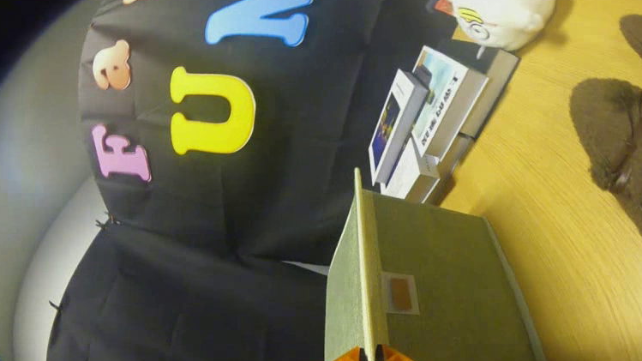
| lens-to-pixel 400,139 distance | 49.7 centimeters. |
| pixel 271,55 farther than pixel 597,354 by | 63.7 centimeters. |
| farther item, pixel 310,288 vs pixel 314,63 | Pixel 310,288. |
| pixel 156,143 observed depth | 92.7 centimeters. |
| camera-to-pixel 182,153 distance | 93.7 centimeters. |
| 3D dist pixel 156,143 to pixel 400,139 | 88.0 centimeters. |
